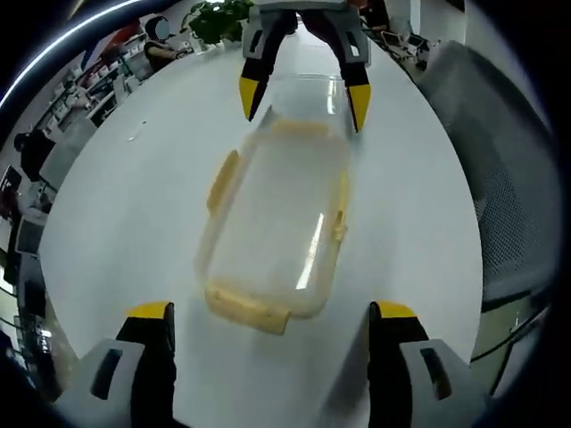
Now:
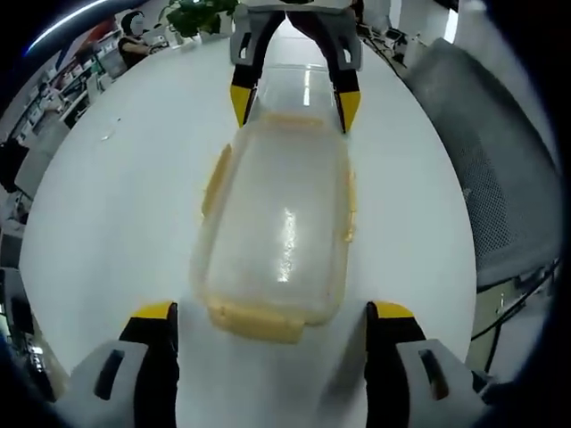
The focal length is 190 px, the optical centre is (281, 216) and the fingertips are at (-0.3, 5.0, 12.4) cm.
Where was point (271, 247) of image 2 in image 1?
[269, 244]
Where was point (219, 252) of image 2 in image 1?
[222, 246]
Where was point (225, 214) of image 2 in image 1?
[230, 214]
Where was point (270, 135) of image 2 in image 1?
[279, 140]
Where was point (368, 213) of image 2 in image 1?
[372, 217]
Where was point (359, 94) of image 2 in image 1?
[368, 89]
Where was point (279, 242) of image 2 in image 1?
[276, 239]
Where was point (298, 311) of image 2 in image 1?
[285, 302]
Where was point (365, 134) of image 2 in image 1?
[376, 137]
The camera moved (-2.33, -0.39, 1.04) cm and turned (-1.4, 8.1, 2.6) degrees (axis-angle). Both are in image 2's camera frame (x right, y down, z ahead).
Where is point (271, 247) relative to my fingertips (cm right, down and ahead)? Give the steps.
Same point in image 1: (269, 244)
Lens distortion: small
With the camera's turn undone = (269, 244) rotated by (1.4, -8.1, -2.6) degrees = (243, 241)
Disparity in x = 243 - 271 = -28 px
Pixels from centre = 243 - 281 = -38 px
Depth = (focal length * move right - pixels from centre * move ahead) / disparity = (190 * (-2.33) - (-38) * 1.04) / (-28) = (-442.7 - (-39.52)) / (-28) = -403.18 / (-28) = 14.4 cm
Right of the camera = (x - centre x) * depth / focal length = (271 - 281) * 14.4 / 190 = -0.8 cm
Down from the camera = (y - centre y) * depth / focal length = (247 - 216) * 14.4 / 190 = 2.3 cm
Offset = (right, down, depth) - fingertips = (-0.8, 2.3, 14.4) - (-0.3, 5.0, 12.4) = (-0.5, -2.7, 2.0) cm
If I closed now, would that point be between the fingertips? no
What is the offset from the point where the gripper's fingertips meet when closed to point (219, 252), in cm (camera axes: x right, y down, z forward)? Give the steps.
Same point in image 1: (222, 246)
Lens distortion: small
With the camera's turn undone = (222, 246) rotated by (1.4, -8.1, -2.6) degrees = (193, 246)
Disparity in x = 193 - 219 = -26 px
Pixels from centre = 193 - 281 = -88 px
Depth = (focal length * move right - pixels from centre * move ahead) / disparity = (190 * (-2.33) - (-88) * 1.04) / (-26) = (-442.7 - (-91.52)) / (-26) = -351.18 / (-26) = 13.5 cm
Right of the camera ≈ -4.6 cm
Down from the camera ≈ 2.7 cm
Offset = (right, down, depth) - fingertips = (-4.6, 2.7, 13.5) - (-0.3, 5.0, 12.4) = (-4.3, -2.3, 1.1) cm
If I closed now, would that point be between the fingertips? no
